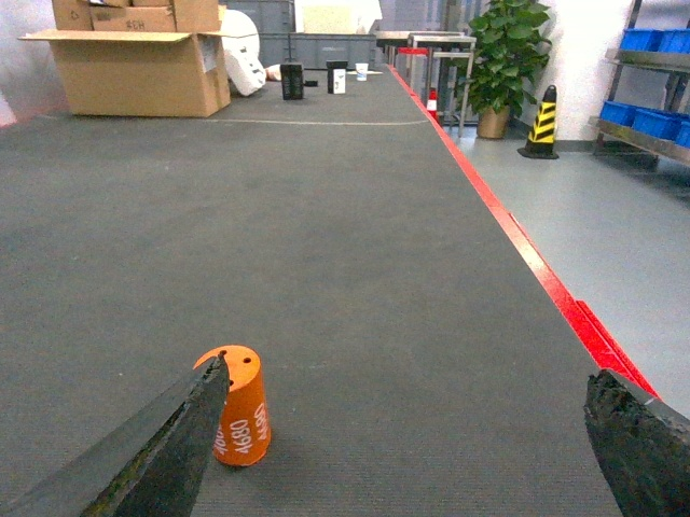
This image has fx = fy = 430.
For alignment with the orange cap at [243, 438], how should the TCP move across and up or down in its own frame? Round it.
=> 9 cm left, 18 cm down
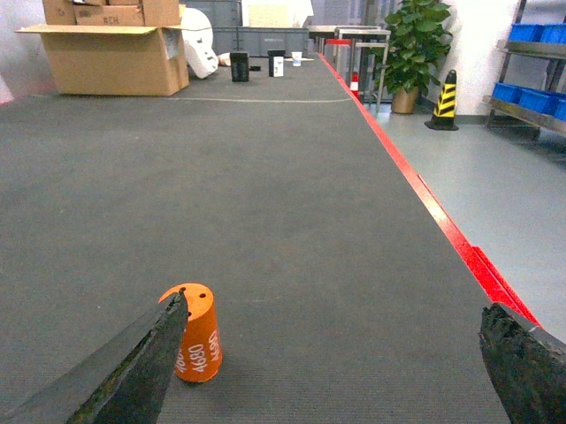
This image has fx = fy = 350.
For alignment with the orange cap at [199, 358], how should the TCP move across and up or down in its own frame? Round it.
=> 9 cm left, 18 cm down
